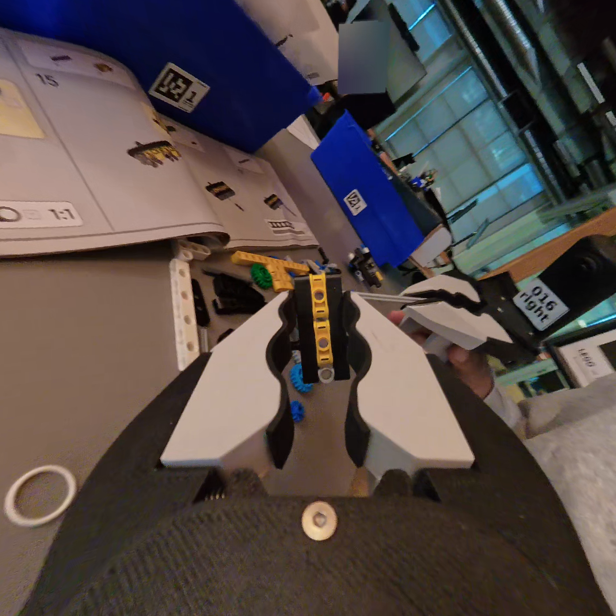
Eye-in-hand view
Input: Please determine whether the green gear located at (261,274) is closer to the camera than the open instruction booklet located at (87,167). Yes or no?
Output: no
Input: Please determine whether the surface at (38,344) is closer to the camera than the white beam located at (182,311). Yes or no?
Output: yes
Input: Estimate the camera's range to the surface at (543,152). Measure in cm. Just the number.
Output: 457.1
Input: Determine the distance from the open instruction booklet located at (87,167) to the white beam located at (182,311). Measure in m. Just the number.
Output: 0.086
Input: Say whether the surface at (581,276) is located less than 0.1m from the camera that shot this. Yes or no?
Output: no
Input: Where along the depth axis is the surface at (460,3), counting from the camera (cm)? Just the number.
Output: 450.5
